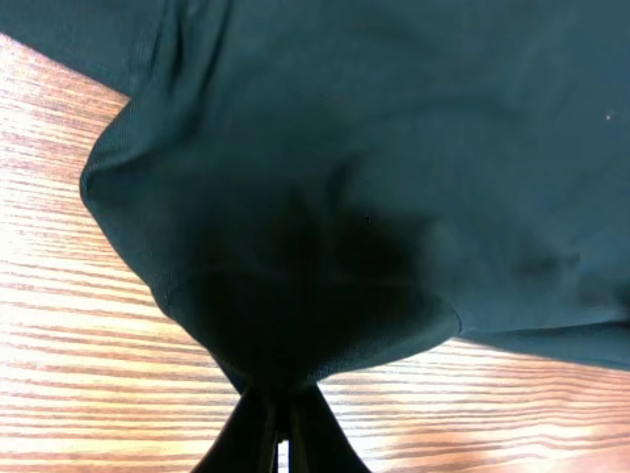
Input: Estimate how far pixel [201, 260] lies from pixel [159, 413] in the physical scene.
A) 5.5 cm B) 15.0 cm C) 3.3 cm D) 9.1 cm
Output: D)
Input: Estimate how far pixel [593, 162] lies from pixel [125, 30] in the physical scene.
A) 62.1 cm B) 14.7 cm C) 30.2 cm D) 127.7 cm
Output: C)
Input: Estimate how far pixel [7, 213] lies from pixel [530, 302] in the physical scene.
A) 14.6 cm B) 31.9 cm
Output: B)
